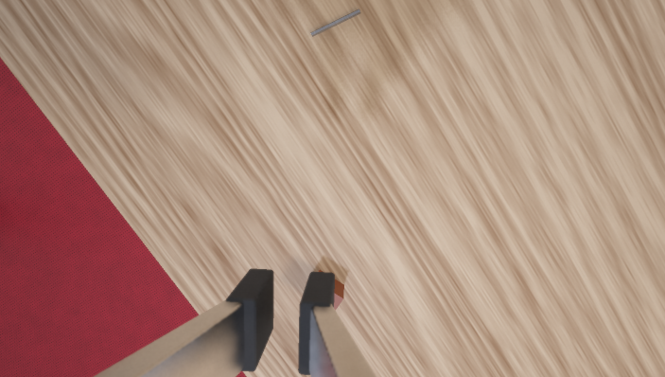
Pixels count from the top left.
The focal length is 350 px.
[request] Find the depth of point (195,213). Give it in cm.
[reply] Approximately 28.8 centimetres.
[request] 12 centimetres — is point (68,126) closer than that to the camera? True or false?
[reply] false
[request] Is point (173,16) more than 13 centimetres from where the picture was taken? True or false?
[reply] true
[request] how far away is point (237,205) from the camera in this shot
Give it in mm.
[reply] That's 284 millimetres.
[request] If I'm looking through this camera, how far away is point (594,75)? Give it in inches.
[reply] It's about 9.9 inches away.
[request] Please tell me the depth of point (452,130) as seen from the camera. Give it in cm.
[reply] Its depth is about 26.5 centimetres.
